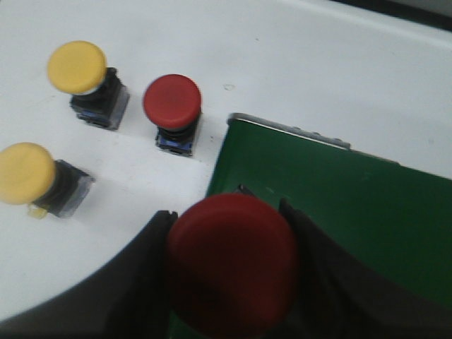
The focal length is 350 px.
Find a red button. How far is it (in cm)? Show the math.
Position in the image: (232, 262)
Endpoints: (164, 265), (299, 265)
Span in the image = 299 − 164 = 135 px
Actual span ≈ 3.8 cm
Distance from the camera = focal length × actual span / span in the image = 350 × 3.8 / 135 = 9.9 cm
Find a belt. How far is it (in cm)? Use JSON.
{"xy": [339, 212], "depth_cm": 21.2}
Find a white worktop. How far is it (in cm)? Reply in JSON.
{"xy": [296, 63], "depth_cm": 31.7}
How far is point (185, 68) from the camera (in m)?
0.31
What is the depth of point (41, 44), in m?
0.31
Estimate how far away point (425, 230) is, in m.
0.21
